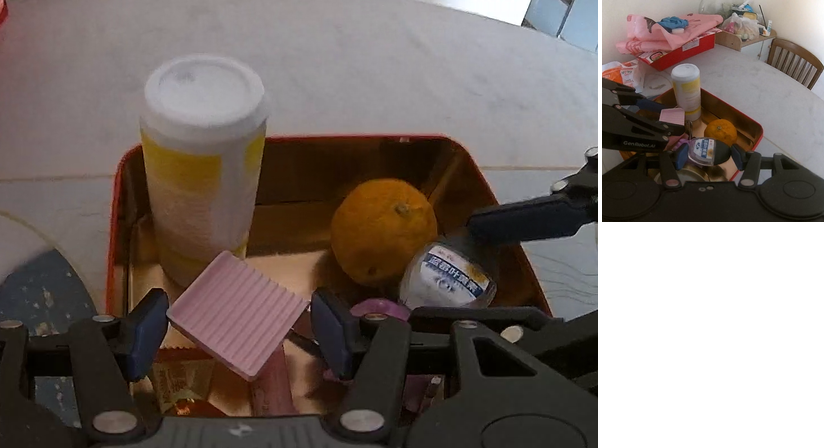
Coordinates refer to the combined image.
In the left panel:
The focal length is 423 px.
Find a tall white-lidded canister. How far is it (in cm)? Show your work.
Pixel: (202, 183)
Opposite edges: (144, 165), (258, 176)
Apparent size = √((258 − 144)² + (176 − 165)²) = 115 px
Physical size ≈ 4.1 cm
Depth = focal length × physical size / apparent size = 423 × 4.1 / 115 = 15.1 cm
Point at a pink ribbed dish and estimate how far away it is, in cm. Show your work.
Pixel: (239, 324)
Opposite edges: (194, 281), (280, 343)
Apparent size = √((280 − 194)² + (343 − 281)²) = 106 px
Physical size ≈ 4.2 cm
Depth = focal length × physical size / apparent size = 423 × 4.2 / 106 = 16.8 cm
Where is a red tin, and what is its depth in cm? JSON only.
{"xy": [116, 217], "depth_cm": 16.4}
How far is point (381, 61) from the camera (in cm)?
37.0
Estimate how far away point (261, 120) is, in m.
0.137
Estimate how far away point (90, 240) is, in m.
0.227
